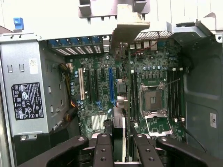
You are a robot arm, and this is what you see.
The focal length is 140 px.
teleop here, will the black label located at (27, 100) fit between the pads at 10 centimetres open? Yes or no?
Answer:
Yes.
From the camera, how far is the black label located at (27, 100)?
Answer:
Around 24.1 centimetres.
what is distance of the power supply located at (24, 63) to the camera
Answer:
Around 23.6 centimetres.
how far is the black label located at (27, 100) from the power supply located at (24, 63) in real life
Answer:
Around 6.6 centimetres.
